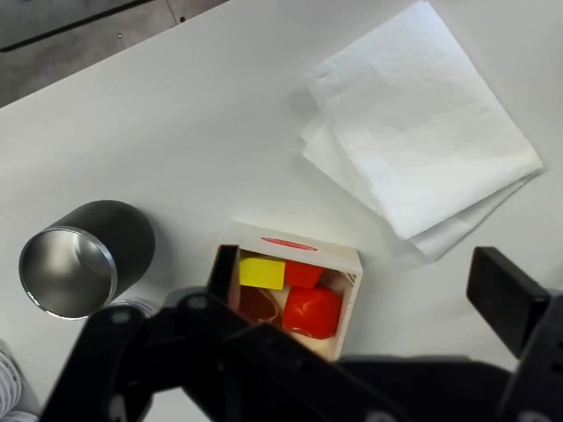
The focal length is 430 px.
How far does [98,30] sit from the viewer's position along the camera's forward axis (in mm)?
1271

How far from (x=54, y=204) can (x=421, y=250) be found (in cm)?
37.4

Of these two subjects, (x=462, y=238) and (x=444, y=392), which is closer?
(x=444, y=392)

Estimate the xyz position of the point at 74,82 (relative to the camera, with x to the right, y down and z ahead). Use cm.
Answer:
(-20.1, -12.5, 41.4)

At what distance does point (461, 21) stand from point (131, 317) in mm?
384

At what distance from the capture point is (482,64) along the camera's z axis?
38.6 cm

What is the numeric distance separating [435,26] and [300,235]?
225 millimetres

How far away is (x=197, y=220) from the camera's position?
43.8cm

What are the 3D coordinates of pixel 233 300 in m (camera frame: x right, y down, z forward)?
(-0.016, 0.029, 0.140)

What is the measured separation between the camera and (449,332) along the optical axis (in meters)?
0.451

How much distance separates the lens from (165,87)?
40.7 cm

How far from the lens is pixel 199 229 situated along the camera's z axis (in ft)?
1.443

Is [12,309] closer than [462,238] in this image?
No

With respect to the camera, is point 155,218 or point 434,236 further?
point 155,218

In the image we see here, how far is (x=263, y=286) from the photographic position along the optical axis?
16.34 inches

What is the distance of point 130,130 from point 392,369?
0.386 metres

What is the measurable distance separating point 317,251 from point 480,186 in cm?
15.7

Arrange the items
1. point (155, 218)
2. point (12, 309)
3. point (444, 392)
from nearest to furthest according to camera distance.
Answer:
1. point (444, 392)
2. point (155, 218)
3. point (12, 309)

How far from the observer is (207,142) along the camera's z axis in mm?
417

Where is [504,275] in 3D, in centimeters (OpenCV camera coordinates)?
(7.0, 2.0, 13.7)

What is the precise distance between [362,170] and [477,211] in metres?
0.120

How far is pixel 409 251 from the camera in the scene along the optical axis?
43.2 centimetres

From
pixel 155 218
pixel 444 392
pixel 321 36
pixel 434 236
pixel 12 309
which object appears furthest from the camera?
pixel 12 309
